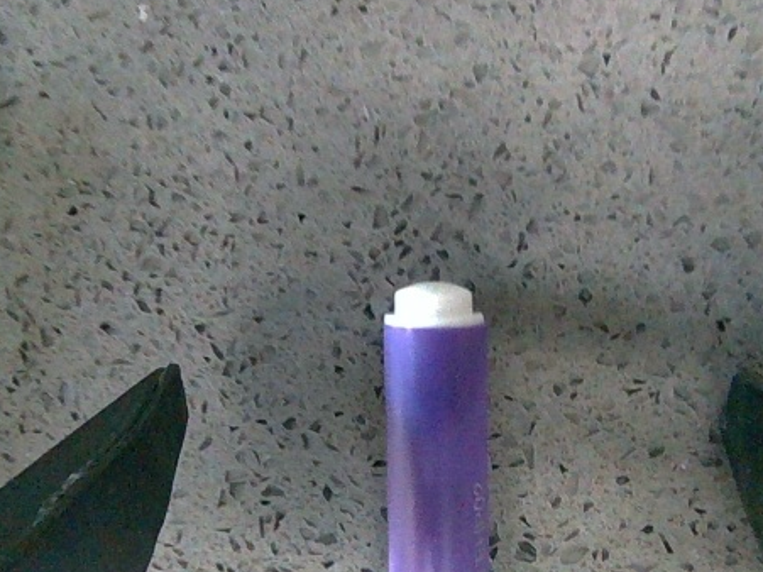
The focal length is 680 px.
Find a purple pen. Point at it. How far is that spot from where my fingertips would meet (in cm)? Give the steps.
Where the fingertips would meet: pixel (446, 396), depth ≈ 10.2 cm
Purple pen: pixel (433, 332), depth ≈ 9.9 cm
Ahead = object depth − fingertip depth = 9.9 − 10.2 = -0.3 cm
Right of the fingertips ≈ -0.2 cm
Down from the fingertips ≈ -1.0 cm
Total distance = √(ahead² + right² + down²) = √((-0.3)² + (-0.2)² + (-1.0)²) = 1.1 cm
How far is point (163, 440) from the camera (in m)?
0.091
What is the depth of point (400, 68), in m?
0.114
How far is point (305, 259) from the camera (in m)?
0.114
